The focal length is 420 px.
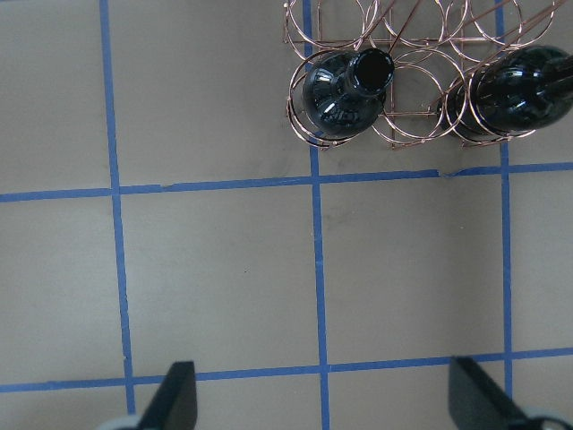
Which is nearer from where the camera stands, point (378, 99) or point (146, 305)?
point (378, 99)

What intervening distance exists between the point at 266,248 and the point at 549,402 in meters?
0.423

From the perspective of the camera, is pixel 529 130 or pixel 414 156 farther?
pixel 414 156

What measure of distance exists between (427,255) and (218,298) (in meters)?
0.269

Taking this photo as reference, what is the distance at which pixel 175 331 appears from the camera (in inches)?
20.56

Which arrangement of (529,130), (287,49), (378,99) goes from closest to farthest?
(378,99)
(529,130)
(287,49)

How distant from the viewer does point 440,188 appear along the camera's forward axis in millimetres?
520

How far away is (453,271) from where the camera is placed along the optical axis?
1.730ft

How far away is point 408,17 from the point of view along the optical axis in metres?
0.503

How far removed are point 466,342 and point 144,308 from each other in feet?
1.345

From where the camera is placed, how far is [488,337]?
53.4 cm

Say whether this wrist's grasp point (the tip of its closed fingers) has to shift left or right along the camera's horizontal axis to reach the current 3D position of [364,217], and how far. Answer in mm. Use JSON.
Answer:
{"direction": "right", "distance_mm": 84}

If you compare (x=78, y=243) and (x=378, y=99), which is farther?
(x=78, y=243)

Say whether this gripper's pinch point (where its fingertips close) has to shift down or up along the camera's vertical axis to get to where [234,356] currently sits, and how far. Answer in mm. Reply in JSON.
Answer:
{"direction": "down", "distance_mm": 121}

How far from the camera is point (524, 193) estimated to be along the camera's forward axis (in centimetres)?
52.4

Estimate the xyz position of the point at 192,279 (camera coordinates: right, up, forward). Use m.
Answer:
(-0.119, -0.081, 0.519)

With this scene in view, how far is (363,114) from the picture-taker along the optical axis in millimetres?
338

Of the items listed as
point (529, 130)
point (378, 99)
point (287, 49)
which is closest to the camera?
point (378, 99)

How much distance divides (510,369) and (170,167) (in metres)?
0.504

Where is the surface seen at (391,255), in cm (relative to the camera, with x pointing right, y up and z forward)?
(13.0, -5.1, 52.4)

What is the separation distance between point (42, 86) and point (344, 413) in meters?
0.551

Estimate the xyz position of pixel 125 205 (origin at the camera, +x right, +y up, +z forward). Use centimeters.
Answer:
(-19.9, 1.2, 51.1)

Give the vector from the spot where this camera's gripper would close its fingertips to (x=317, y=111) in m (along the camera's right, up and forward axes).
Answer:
(0.012, 0.144, 0.188)

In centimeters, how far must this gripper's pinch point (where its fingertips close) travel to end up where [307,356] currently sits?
38.8

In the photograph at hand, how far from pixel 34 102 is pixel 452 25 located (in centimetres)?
51.7

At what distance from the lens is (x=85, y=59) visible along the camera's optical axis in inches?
19.63

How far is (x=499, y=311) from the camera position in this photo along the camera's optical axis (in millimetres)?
532
